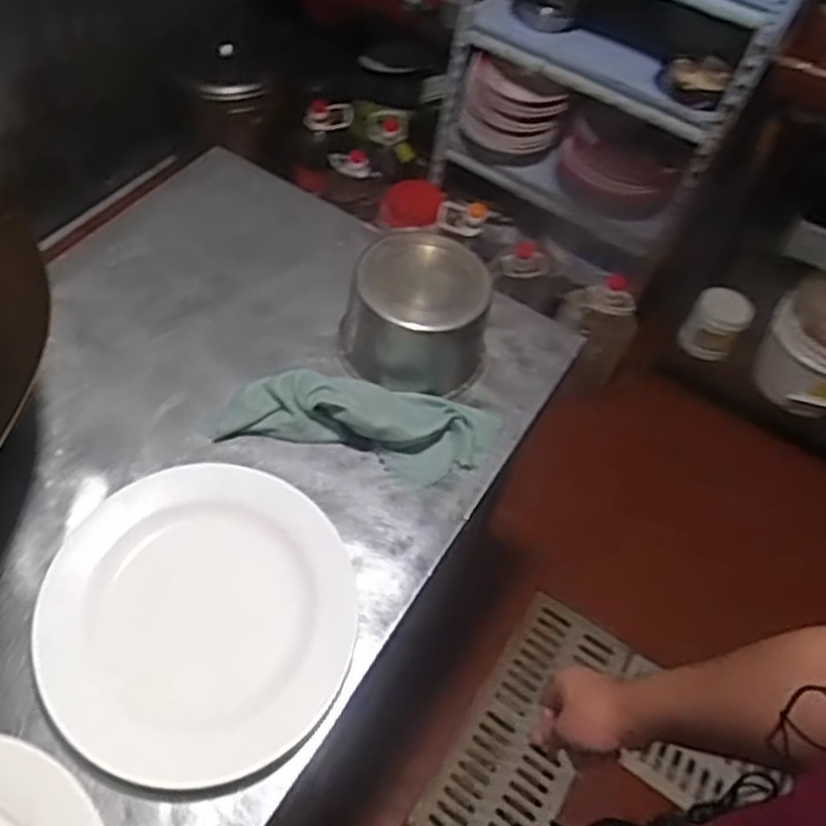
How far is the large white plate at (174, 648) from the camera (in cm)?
67.4
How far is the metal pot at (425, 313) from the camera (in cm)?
86.9
